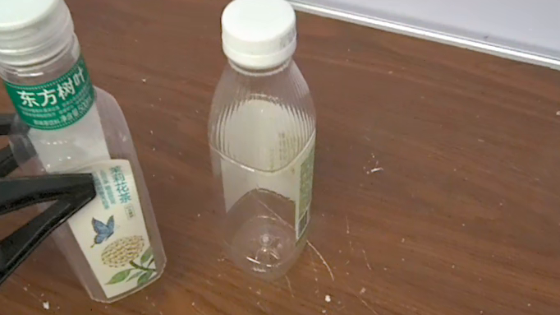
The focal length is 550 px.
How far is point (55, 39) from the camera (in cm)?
25.5
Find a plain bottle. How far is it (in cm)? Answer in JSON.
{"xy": [263, 108], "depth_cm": 32.0}
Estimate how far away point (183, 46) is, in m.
0.641
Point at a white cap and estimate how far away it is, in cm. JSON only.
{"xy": [257, 16], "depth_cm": 30.3}
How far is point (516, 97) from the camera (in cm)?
57.1
